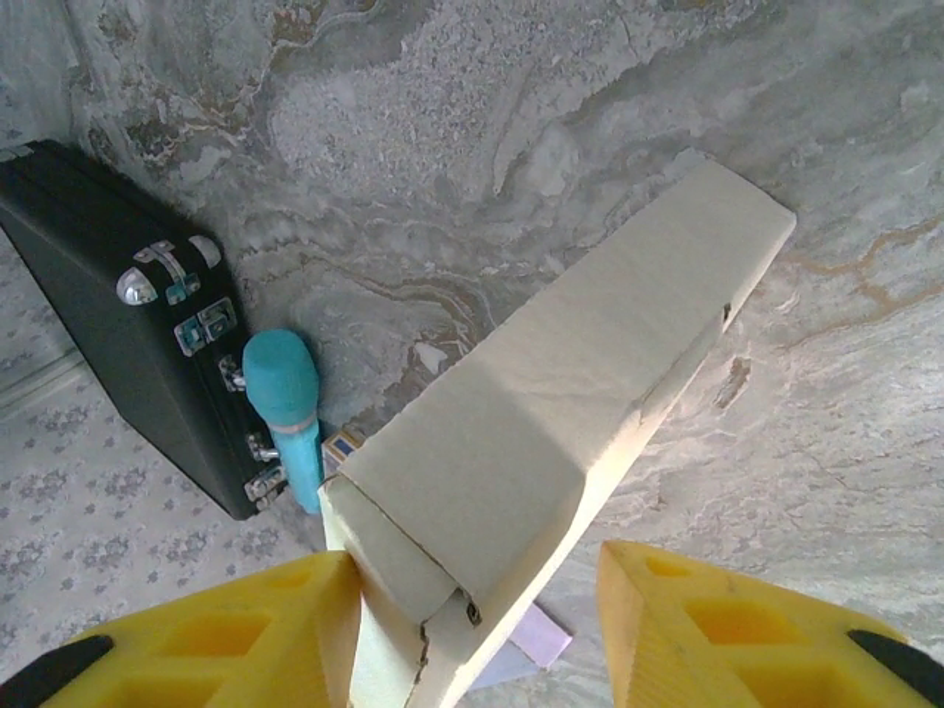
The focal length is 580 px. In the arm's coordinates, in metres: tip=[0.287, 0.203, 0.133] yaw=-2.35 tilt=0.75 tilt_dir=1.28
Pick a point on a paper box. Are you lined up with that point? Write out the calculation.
Paper box: pixel (575, 398)
Going straight down, the gripper lands at: (480, 572)
Offset right in the image ≈ -0.003 m
Offset up in the image ≈ 0.014 m
Image right, in the arm's axes = (cos(yaw), sin(yaw)) = (cos(-2.35), sin(-2.35)) = (-0.703, -0.711)
Image up, in the arm's axes = (-sin(yaw), cos(yaw)) = (0.711, -0.703)
Move = offset right * image right + offset up * image up = -0.003 * (-0.703, -0.711) + 0.014 * (0.711, -0.703) = (0.012, -0.008) m
Target = tip + move = (0.287, 0.203) + (0.012, -0.008) = (0.299, 0.195) m
Distance to move = sqrt(0.012^2 + (-0.008)^2) = 0.014 m
Lined up (within 0.02 m)? 0.014 < 0.02, so yes
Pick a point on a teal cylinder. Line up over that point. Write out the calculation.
Teal cylinder: pixel (285, 406)
Going straight down, the gripper lands at: (480, 572)
Offset right in the image ≈ -0.218 m
Offset up in the image ≈ -0.181 m (measured in the arm's xy plane; from this camera angle, the point appears above the landing spot)
Image right, in the arm's axes = (cos(yaw), sin(yaw)) = (cos(-2.35), sin(-2.35)) = (-0.703, -0.711)
Image up, in the arm's axes = (-sin(yaw), cos(yaw)) = (0.711, -0.703)
Move = offset right * image right + offset up * image up = -0.218 * (-0.703, -0.711) + (-0.181) * (0.711, -0.703) = (0.025, 0.282) m
Target = tip + move = (0.287, 0.203) + (0.025, 0.282) = (0.312, 0.485) m
Distance to move = sqrt(0.025^2 + 0.282^2) = 0.283 m
Lined up already (within 0.02 m)? 0.283 >= 0.02, so no
